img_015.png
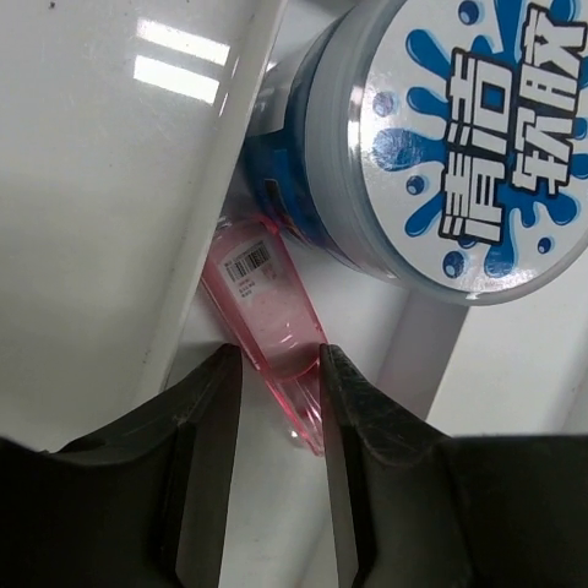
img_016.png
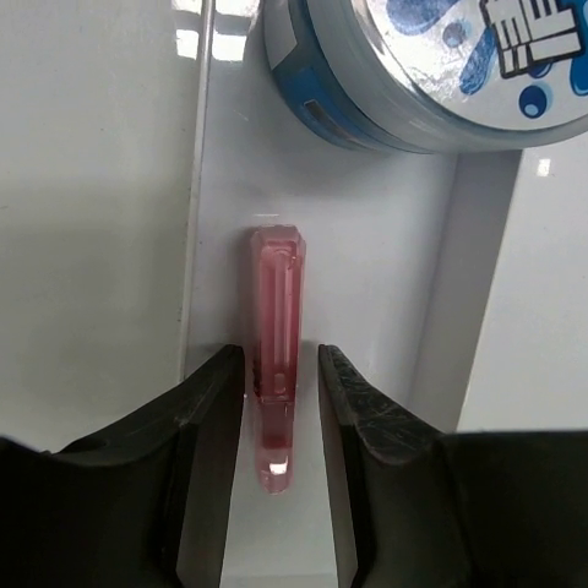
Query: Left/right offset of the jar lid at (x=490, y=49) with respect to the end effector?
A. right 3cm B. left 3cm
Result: A
